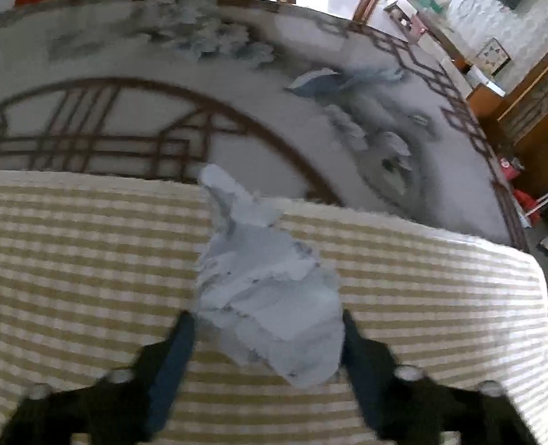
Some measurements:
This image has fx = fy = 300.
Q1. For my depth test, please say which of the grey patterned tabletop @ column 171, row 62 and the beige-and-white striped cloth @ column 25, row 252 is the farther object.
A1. the grey patterned tabletop

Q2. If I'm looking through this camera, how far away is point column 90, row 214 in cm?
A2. 14.4cm

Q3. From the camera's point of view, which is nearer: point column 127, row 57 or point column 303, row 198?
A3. point column 303, row 198

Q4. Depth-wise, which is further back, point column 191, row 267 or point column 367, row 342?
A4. point column 191, row 267

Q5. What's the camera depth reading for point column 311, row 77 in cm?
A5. 26.0cm

